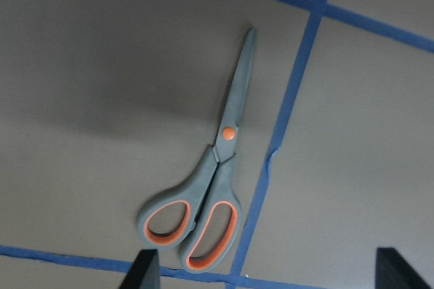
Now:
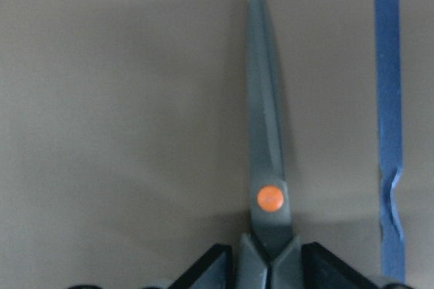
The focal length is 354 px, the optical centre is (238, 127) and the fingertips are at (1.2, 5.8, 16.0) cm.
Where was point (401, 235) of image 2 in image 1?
[268, 179]
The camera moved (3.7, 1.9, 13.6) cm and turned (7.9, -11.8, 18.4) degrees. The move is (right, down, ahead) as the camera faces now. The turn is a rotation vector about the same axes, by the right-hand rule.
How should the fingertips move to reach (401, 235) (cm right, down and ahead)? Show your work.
Same point in image 1: (268, 179)
Lens distortion: small
With the camera's turn undone = (268, 179) rotated by (-7.9, 11.8, -18.4) degrees = (369, 208)
Parallax in x = 369 - 401 = -32 px
Pixels from centre = 369 - 238 = 131 px
Depth = (focal length * move right - pixels from centre * move ahead) / parallax = (354 * 3.7 - 131 * 13.6) / (-32) = (1309.8 - 1781.6) / (-32) = -471.8 / (-32) = 14.7 cm
Right of the camera = (x - centre x) * depth / focal length = (401 - 238) * 14.7 / 354 = 6.8 cm
Down from the camera = (y - centre y) * depth / focal length = (235 - 127) * 14.7 / 354 = 4.5 cm
From the fingertips = (right, down, depth) - fingertips = (6.8, 4.5, 14.7) - (1.2, 5.8, 16.0) = (5.6, -1.3, -1.3) cm
Between the fingers? no
